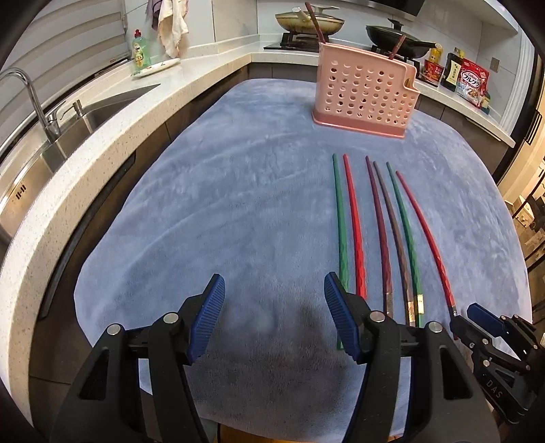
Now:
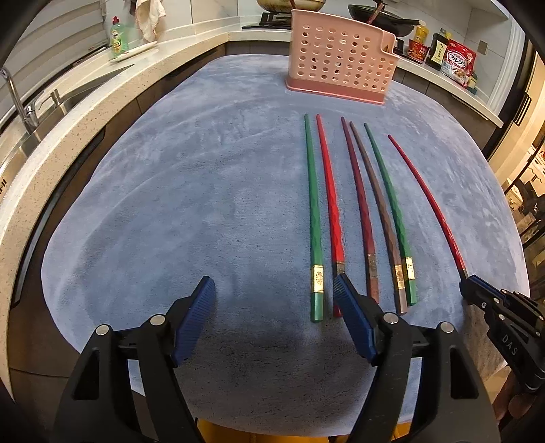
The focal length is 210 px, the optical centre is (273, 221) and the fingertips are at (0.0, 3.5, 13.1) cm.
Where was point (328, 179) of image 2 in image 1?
[354, 223]
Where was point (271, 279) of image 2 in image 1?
[306, 315]
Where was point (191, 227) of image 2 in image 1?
[235, 266]
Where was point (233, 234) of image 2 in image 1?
[274, 275]
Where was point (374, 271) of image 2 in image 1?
[391, 307]
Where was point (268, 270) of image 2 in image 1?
[303, 307]
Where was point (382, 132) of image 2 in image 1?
[402, 171]
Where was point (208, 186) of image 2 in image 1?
[248, 228]
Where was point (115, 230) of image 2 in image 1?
[157, 263]
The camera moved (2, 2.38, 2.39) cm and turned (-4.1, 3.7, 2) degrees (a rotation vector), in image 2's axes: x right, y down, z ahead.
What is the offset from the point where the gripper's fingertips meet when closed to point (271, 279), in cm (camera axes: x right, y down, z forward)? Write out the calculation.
Match in image 1: (306, 315)
Lens distortion: too large to triangulate
Depth ≈ 13.9 cm
Right of the camera ≈ -0.1 cm
Down from the camera ≈ 4.0 cm
Offset = (right, down, depth) - fingertips = (-0.1, 4.0, 13.9) - (0.0, 3.5, 13.1) = (-0.1, 0.5, 0.8) cm
If I closed now, would that point be between the fingertips? maybe
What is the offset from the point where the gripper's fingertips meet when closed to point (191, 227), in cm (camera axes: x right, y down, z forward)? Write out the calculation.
Match in image 1: (235, 266)
Lens distortion: too large to triangulate
Depth ≈ 15.6 cm
Right of the camera ≈ -6.4 cm
Down from the camera ≈ 0.5 cm
Offset = (right, down, depth) - fingertips = (-6.4, 0.5, 15.6) - (0.0, 3.5, 13.1) = (-6.4, -3.0, 2.5) cm
If I closed now, would that point be between the fingertips? no
